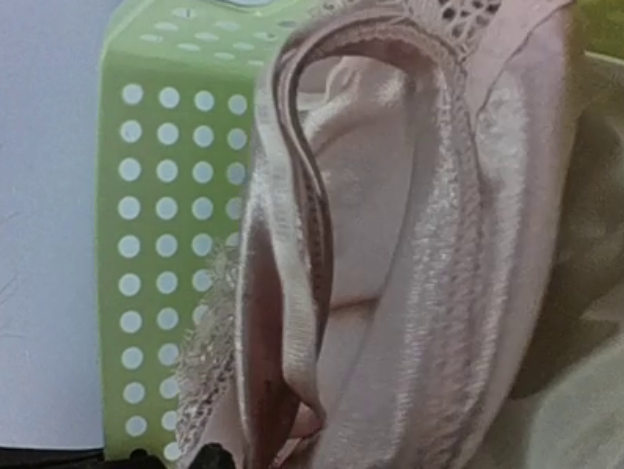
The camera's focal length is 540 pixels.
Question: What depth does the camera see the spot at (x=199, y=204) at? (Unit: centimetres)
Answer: 22.4 centimetres

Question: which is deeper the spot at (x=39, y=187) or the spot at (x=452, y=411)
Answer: The spot at (x=39, y=187)

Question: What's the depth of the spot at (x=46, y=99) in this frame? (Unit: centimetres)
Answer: 44.3 centimetres

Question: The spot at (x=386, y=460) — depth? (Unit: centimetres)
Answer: 6.8 centimetres

